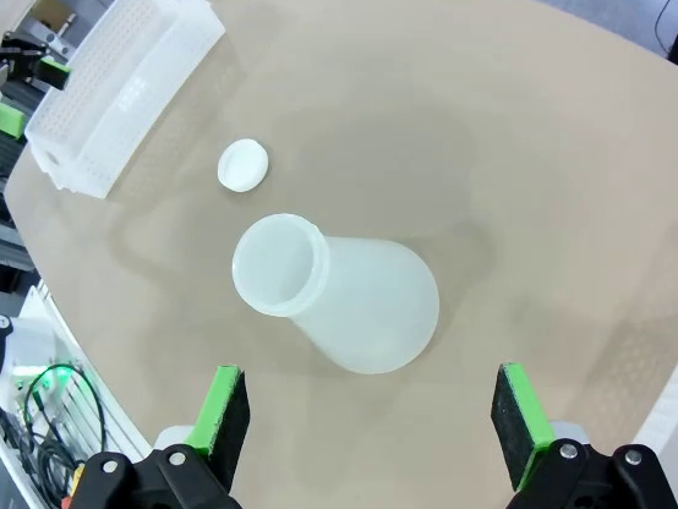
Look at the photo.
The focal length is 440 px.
Query: So how far away from us is the surface at (47, 142) in this picture? Reply in plain English.
Result: About 54 centimetres.
Query: closest to cam between the surface at (4, 107) and the surface at (309, 137)? Reply in plain English.
Result: Going with the surface at (4, 107).
Query: which one is more distant the surface at (334, 92) or the surface at (109, 85)
Reply in plain English.
Result: It would be the surface at (109, 85).
